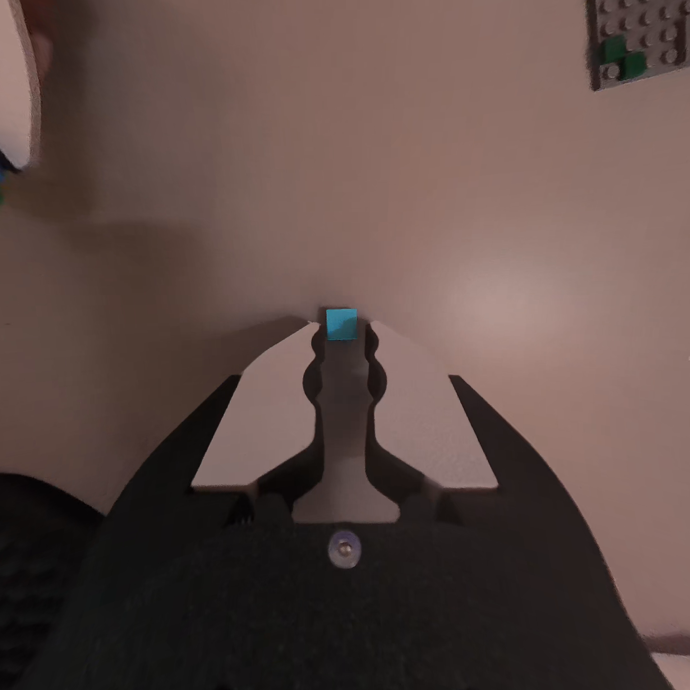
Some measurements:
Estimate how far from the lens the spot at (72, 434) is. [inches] Somewhere near 6 inches.
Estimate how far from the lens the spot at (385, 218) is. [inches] Somewhere near 5 inches.
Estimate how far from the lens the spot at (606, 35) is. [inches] Somewhere near 5 inches.
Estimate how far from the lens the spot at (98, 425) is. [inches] Somewhere near 6 inches.
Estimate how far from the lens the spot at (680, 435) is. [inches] Somewhere near 6 inches.
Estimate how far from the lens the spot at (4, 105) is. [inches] Somewhere near 3 inches.
